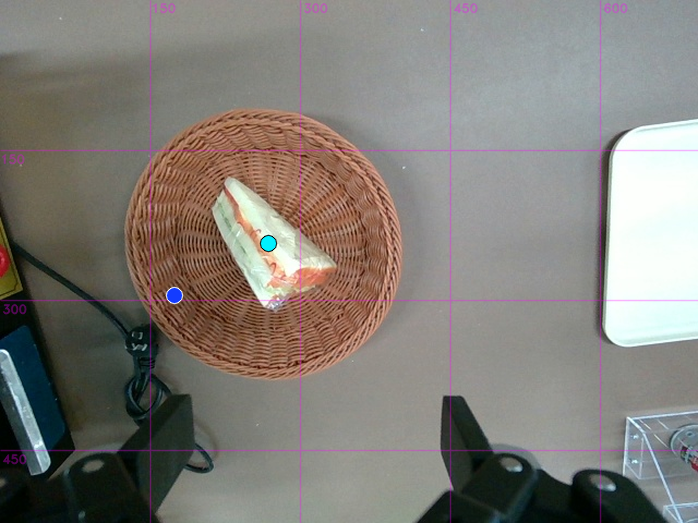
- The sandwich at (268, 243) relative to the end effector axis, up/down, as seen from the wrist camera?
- Go 0.036 m up.
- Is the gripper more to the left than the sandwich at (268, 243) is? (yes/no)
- No
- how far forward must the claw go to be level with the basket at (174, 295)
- 0.317 m forward.
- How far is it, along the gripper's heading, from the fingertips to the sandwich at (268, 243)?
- Around 0.237 m forward.
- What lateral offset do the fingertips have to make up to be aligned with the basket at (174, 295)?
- Probably 0.188 m to the left.
